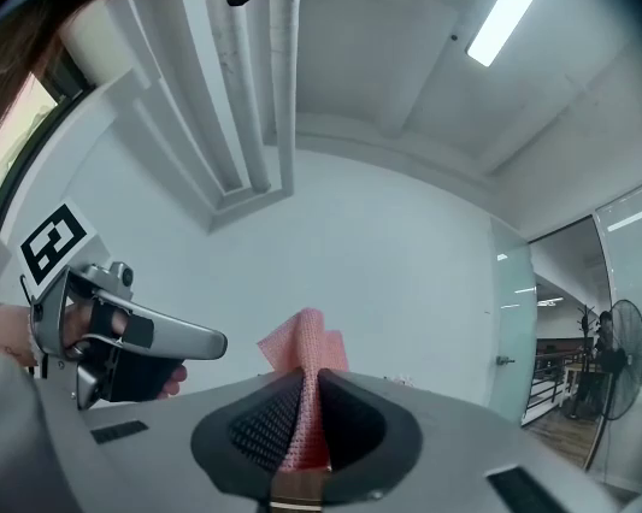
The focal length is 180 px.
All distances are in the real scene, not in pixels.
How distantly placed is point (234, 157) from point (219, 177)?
0.220 meters

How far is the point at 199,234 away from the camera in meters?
1.216

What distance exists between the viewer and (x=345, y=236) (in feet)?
4.587

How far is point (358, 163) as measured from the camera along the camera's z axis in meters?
1.705

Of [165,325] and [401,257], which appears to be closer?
[165,325]

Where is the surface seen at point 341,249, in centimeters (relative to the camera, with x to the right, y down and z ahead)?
(15.2, -5.0, 135.5)

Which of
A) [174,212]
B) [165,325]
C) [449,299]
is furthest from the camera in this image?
[449,299]

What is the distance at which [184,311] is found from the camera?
102.8 cm

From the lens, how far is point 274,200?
141.6 cm

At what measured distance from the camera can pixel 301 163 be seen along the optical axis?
5.230 ft

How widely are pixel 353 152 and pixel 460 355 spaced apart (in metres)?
2.289

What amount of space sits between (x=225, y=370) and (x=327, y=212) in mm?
1357

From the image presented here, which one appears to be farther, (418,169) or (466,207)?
(418,169)

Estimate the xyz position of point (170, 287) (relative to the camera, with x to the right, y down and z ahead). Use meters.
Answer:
(-1.012, 0.185, 0.992)

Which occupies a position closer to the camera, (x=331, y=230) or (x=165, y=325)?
(x=165, y=325)

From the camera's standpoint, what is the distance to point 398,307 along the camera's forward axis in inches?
50.37

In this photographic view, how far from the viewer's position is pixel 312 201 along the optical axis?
4.790 feet

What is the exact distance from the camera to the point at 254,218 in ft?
4.398

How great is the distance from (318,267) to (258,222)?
0.573 m

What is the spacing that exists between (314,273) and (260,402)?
3.968 ft

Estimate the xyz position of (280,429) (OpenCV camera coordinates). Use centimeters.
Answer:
(-1.9, 8.3, 6.4)

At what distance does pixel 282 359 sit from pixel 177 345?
0.073 metres

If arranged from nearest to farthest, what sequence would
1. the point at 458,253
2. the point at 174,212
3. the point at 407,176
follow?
the point at 174,212 → the point at 458,253 → the point at 407,176
